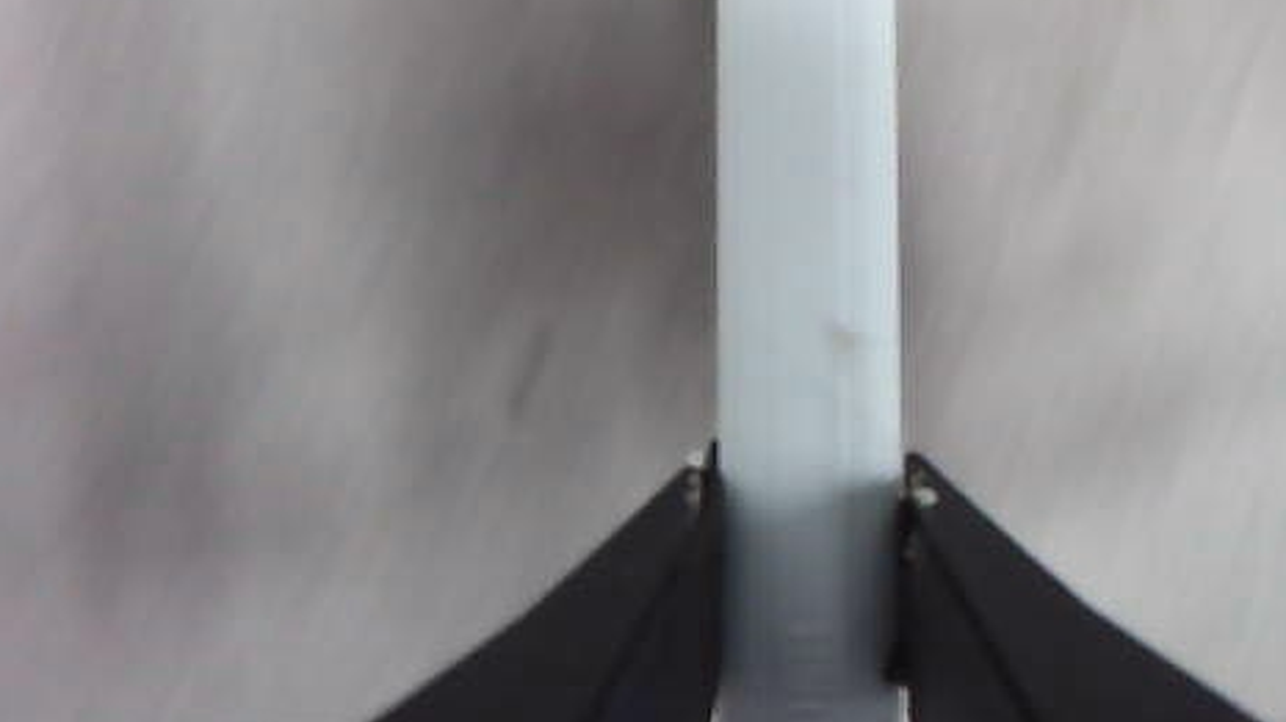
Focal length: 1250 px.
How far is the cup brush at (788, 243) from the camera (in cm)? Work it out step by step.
Physical size ~ 1.7 cm
Endpoints: (718, 243), (898, 243)
Size in the image = 898 - 718 = 180 px
Distance from the camera = focal length * physical size / size in the image = 1250 * 1.7 / 180 = 11.8 cm
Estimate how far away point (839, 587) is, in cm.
11.6
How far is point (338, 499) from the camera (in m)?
0.211
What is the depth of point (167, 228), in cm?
21.8
